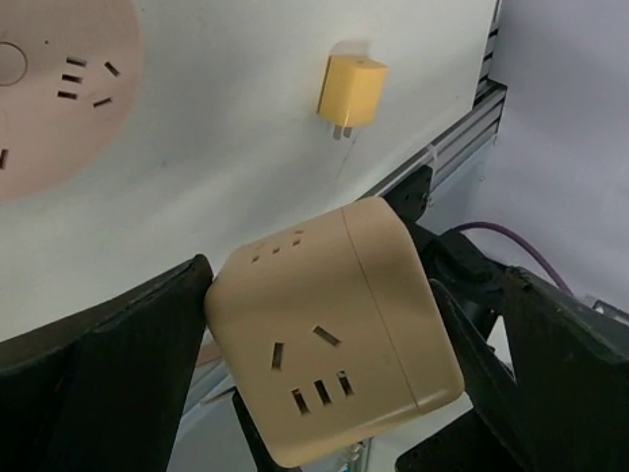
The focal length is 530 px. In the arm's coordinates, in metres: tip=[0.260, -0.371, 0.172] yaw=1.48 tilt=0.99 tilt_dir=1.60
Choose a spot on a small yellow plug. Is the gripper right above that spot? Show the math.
Small yellow plug: at (356, 79)
Going straight down, the gripper lands at: (82, 124)
Error right in the picture ≈ 0.175 m
Error up in the picture ≈ -0.067 m (measured in the arm's xy plane; from this camera angle, the point appears above the landing spot)
Picture right, in the arm's axes = (cos(yaw), sin(yaw)) = (cos(1.48), sin(1.48)) = (0.091, 0.996)
Picture up, in the arm's axes = (-sin(yaw), cos(yaw)) = (-0.996, 0.091)
Move = error right * picture right + error up * picture up = 0.175 * (0.091, 0.996) + (-0.067) * (-0.996, 0.091) = (0.083, 0.168) m
Goal = tip + move = (0.260, -0.371) + (0.083, 0.168) = (0.343, -0.203) m
Distance to move = sqrt(0.083^2 + 0.168^2) = 0.187 m
Lined up (within 0.02 m)? 0.187 >= 0.02, so no
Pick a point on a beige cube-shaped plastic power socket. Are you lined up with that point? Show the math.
Beige cube-shaped plastic power socket: at (326, 322)
Going straight down, the gripper lands at: (82, 124)
Error right in the picture ≈ -0.018 m (measured in the arm's xy plane; from this camera angle, the point appears right of the landing spot)
Error up in the picture ≈ 0.001 m
Picture right, in the arm's axes = (cos(yaw), sin(yaw)) = (cos(1.48), sin(1.48)) = (0.091, 0.996)
Picture up, in the arm's axes = (-sin(yaw), cos(yaw)) = (-0.996, 0.091)
Move = error right * picture right + error up * picture up = -0.018 * (0.091, 0.996) + 0.001 * (-0.996, 0.091) = (-0.003, -0.018) m
Goal = tip + move = (0.260, -0.371) + (-0.003, -0.018) = (0.257, -0.389) m
Distance to move = sqrt((-0.003)^2 + (-0.018)^2) = 0.018 m
Lined up (within 0.02 m)? 0.018 < 0.02, so yes
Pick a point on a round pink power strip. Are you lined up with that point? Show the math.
Round pink power strip: at (43, 45)
Going straight down, the gripper lands at: (82, 124)
Error right in the picture ≈ -0.001 m
Error up in the picture ≈ 0.033 m
Picture right, in the arm's axes = (cos(yaw), sin(yaw)) = (cos(1.48), sin(1.48)) = (0.091, 0.996)
Picture up, in the arm's axes = (-sin(yaw), cos(yaw)) = (-0.996, 0.091)
Move = error right * picture right + error up * picture up = -0.001 * (0.091, 0.996) + 0.033 * (-0.996, 0.091) = (-0.033, 0.002) m
Goal = tip + move = (0.260, -0.371) + (-0.033, 0.002) = (0.227, -0.369) m
Distance to move = sqrt((-0.033)^2 + 0.002^2) = 0.033 m
Lined up (within 0.02 m)? 0.033 >= 0.02, so no
